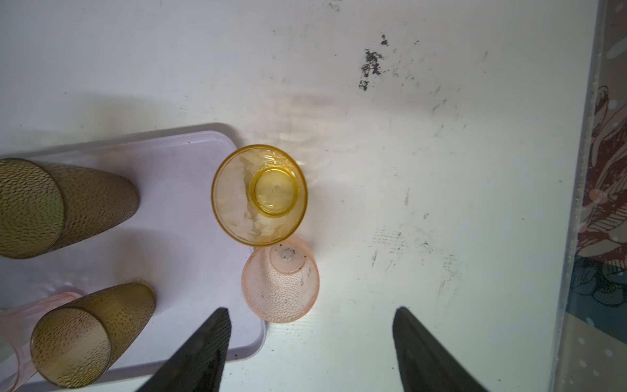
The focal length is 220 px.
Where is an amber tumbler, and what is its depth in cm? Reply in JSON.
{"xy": [83, 334], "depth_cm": 20.2}
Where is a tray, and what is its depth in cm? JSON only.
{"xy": [170, 248], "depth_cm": 27.7}
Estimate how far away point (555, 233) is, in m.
0.290
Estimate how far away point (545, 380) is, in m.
0.300
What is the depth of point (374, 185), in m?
0.281
